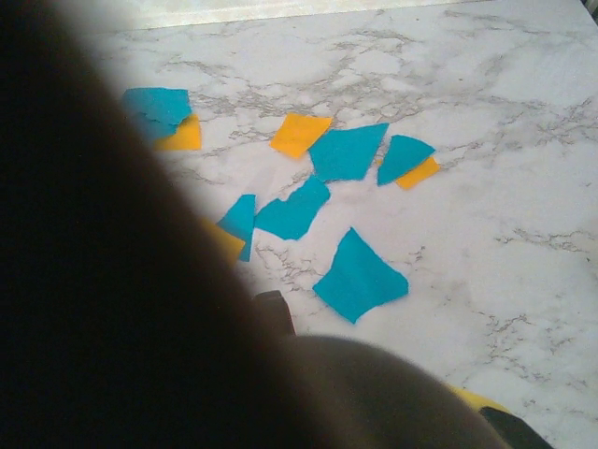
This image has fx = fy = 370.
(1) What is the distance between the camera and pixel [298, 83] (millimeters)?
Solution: About 422 mm
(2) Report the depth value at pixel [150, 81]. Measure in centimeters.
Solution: About 43.8 cm
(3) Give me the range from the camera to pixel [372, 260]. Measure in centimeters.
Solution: About 31.6 cm
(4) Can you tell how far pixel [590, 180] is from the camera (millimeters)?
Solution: About 341 mm
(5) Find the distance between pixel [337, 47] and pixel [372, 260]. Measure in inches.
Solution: About 11.1 in
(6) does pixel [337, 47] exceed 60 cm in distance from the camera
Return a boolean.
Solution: False
